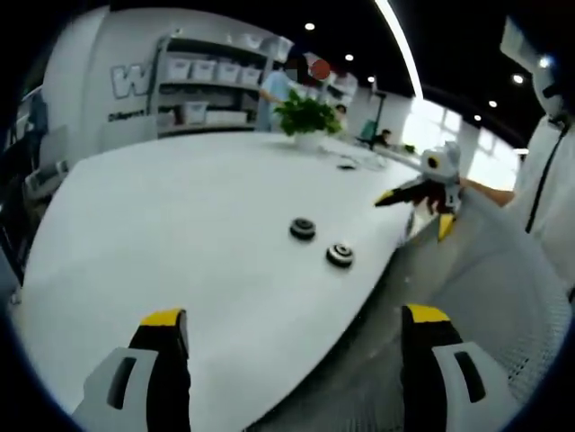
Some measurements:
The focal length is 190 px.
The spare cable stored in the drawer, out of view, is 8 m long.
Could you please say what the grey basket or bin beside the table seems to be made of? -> It seems to be made of a mesh material.
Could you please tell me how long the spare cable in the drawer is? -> 8 m
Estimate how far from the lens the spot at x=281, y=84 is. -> 151.8 cm
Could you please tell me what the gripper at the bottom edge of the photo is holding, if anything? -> Nothing; it's empty.
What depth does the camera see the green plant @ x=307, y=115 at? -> 82.1 cm
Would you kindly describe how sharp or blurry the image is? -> The image is rather soft and blurry, especially in the background.
